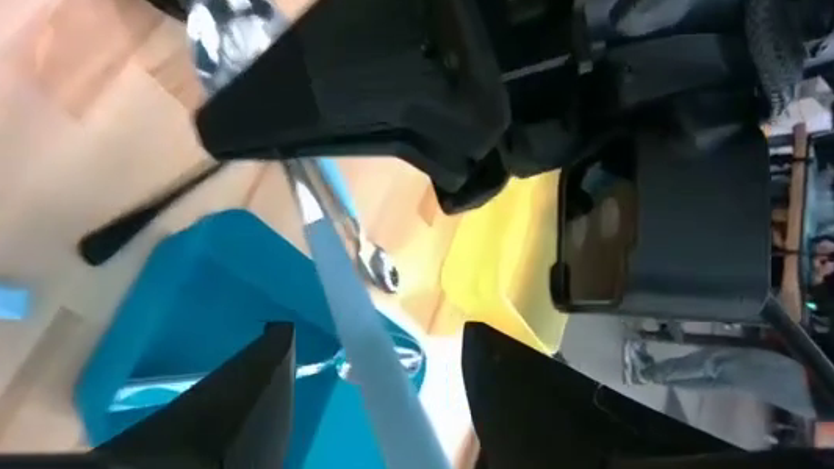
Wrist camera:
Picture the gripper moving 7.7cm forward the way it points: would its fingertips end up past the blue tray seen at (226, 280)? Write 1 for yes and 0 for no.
0

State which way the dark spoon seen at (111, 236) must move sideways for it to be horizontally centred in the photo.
Right.

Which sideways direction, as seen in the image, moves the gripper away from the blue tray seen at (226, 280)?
Right.

